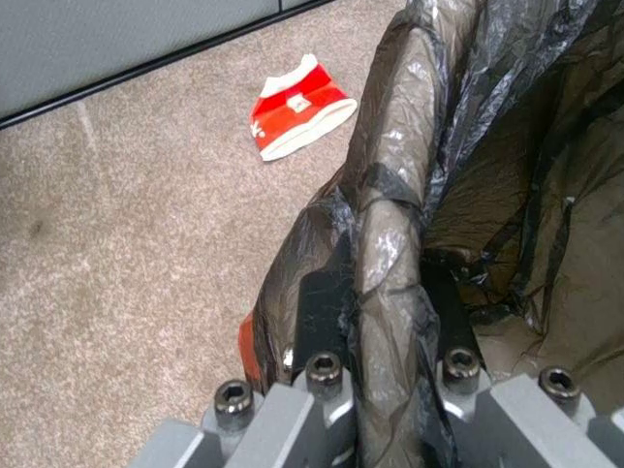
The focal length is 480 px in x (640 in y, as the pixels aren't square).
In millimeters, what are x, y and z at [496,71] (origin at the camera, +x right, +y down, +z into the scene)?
(58, -38, 146)

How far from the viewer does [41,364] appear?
1.791 feet

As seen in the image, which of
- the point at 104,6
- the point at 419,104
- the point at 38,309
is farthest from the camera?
the point at 104,6

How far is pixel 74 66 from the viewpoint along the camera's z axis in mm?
794

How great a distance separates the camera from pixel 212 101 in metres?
0.792

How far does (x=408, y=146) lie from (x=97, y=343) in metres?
0.525

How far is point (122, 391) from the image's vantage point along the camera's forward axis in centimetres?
52.6

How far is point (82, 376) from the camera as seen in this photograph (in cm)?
53.7

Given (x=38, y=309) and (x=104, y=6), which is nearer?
(x=38, y=309)

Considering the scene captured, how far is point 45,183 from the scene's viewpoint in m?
0.702

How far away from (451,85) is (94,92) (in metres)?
0.805

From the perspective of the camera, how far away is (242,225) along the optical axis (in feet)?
2.123

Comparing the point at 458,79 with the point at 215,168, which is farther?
the point at 215,168

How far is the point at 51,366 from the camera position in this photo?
0.544 meters

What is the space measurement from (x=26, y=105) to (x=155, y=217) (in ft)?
1.025

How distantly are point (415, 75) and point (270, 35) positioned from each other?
80.6 cm

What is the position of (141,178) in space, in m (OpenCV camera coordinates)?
(-0.246, -0.060, 0.700)

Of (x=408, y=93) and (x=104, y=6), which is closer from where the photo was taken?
(x=408, y=93)

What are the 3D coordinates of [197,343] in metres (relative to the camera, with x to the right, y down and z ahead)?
(-0.131, 0.094, 0.555)

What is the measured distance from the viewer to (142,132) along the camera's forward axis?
0.756m

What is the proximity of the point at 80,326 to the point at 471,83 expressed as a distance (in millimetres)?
545

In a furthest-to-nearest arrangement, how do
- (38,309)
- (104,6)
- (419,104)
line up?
(104,6) → (38,309) → (419,104)
